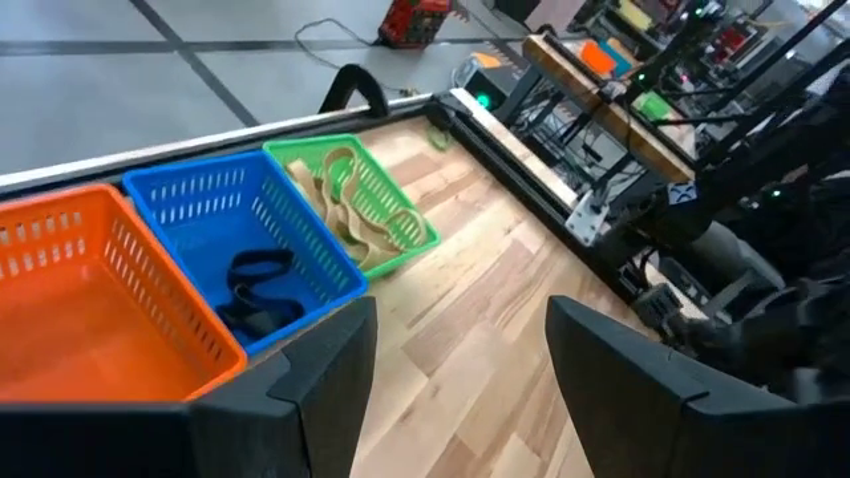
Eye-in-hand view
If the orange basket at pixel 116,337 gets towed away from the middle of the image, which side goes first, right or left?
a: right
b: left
b: left
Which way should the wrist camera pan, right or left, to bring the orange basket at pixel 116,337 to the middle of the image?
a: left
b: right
a: left
